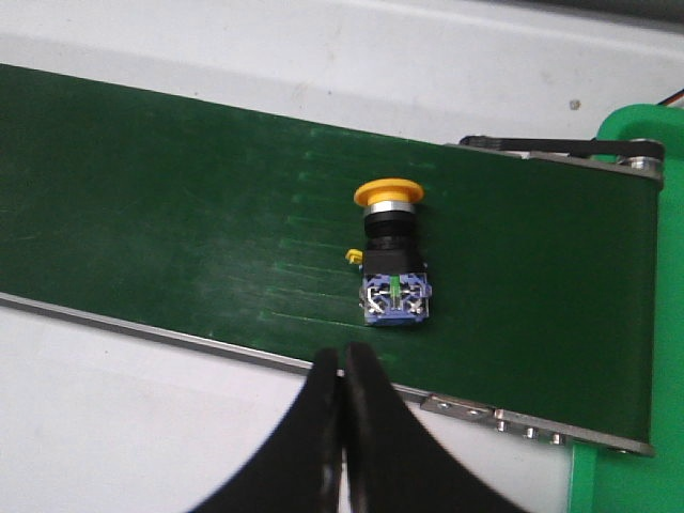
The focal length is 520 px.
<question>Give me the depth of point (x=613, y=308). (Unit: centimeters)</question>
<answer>28.5 centimeters</answer>
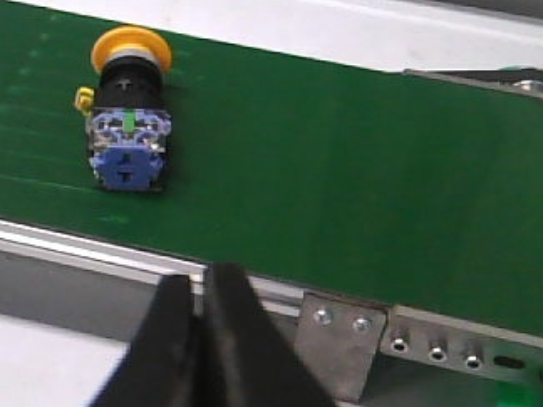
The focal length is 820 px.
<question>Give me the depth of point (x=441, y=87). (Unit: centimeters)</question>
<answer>43.0 centimeters</answer>
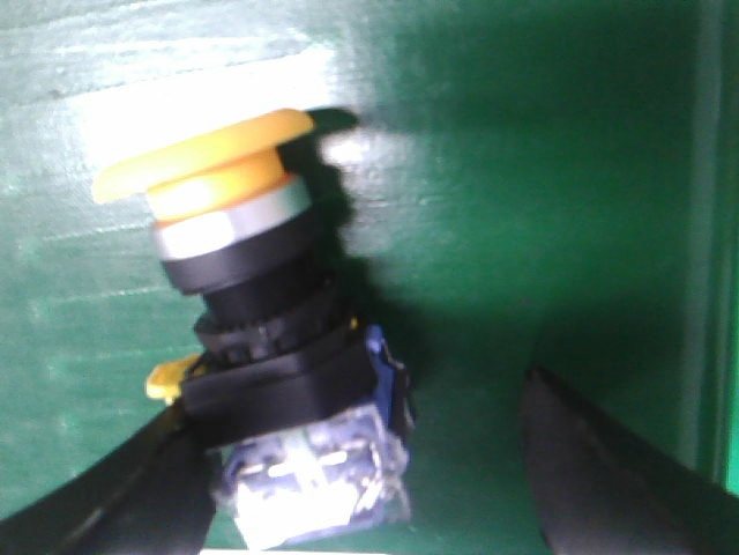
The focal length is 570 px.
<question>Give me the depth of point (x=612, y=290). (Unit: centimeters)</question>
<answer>11.7 centimeters</answer>
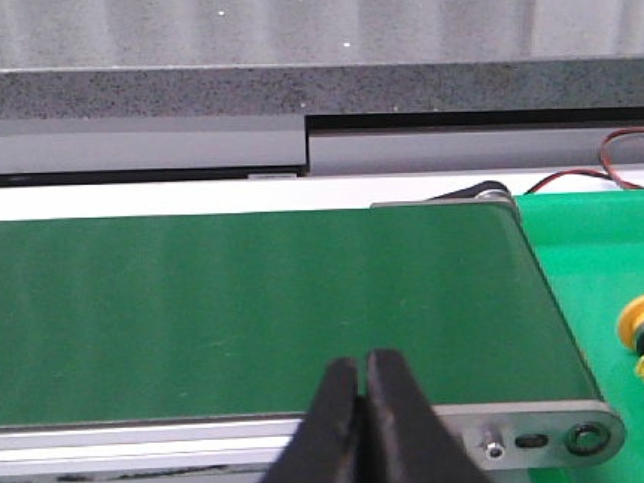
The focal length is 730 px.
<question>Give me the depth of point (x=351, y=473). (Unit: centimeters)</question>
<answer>8.2 centimeters</answer>
